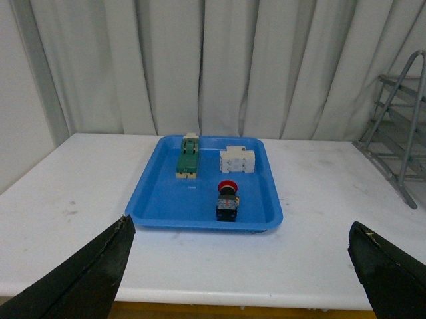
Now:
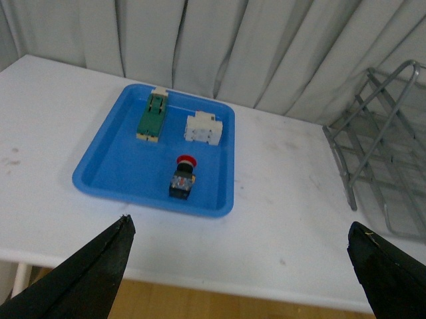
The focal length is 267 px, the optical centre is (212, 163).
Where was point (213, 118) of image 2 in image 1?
[244, 149]
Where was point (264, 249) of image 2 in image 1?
[327, 256]
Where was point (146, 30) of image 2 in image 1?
[172, 88]
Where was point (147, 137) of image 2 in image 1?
[186, 175]
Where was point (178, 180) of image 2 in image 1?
[223, 202]
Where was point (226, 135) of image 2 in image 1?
[260, 161]
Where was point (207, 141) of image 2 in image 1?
[243, 171]
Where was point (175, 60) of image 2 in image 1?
[199, 109]
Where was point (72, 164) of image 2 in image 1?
[122, 207]
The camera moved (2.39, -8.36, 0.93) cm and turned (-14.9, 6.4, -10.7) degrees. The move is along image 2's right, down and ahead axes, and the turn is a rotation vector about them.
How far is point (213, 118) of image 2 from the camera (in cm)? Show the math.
Match in image 1: (244, 149)
Lens distortion: small
Corrected for the turn = (244, 149) rotated by (14.9, -6.4, 10.7) degrees = (224, 81)
Shift in y = 81 - 118 = -37 px
Pixels from centre = 81 - 163 = -82 px
Depth = (focal length × move down - pixels from centre × move ahead) / shift = (267 × (-8.36) - (-82) × 0.93) / (-37) = (-2232.12 - (-76.26)) / (-37) = -2155.86 / (-37) = 58.3 cm
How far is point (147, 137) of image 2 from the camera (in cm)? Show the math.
Match in image 1: (186, 175)
Lens distortion: small
Corrected for the turn = (186, 175) rotated by (14.9, -6.4, 10.7) degrees = (159, 96)
Shift in y = 96 - 137 = -41 px
Pixels from centre = 96 - 163 = -67 px
Depth = (focal length × move down - pixels from centre × move ahead) / shift = (267 × (-8.36) - (-67) × 0.93) / (-41) = (-2232.12 - (-62.31)) / (-41) = -2169.81 / (-41) = 52.9 cm
